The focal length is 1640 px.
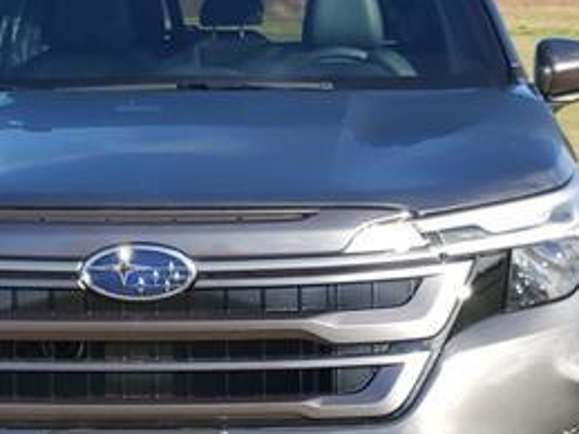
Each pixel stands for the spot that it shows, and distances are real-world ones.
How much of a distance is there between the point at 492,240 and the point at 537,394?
0.29m

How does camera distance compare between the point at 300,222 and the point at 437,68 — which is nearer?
the point at 300,222

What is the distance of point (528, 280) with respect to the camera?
309 centimetres

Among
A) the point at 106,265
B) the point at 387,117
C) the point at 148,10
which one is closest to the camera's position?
the point at 106,265

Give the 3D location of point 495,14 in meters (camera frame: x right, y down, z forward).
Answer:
(0.54, -0.53, 4.30)

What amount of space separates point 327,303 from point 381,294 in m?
0.10

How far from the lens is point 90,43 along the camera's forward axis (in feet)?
13.8

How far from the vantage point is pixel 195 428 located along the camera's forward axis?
2904 mm

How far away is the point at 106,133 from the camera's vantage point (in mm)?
3387

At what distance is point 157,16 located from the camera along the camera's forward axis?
14.2 ft

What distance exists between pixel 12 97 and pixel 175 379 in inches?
44.3

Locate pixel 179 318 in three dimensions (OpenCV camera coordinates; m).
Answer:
(-0.19, 0.18, 2.90)

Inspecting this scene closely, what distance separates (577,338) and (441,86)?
100 centimetres

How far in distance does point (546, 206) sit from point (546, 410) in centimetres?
40

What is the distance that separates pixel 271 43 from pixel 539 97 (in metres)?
0.74

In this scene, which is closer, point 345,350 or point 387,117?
point 345,350

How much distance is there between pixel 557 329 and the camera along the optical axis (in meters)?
3.07

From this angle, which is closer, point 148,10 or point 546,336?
point 546,336

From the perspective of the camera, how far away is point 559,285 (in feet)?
10.3

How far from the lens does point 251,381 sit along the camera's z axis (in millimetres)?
2935

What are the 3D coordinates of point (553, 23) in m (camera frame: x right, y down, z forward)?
(8.05, -5.90, 50.39)

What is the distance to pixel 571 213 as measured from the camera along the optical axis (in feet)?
10.6

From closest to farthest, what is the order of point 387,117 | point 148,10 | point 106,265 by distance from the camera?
point 106,265, point 387,117, point 148,10
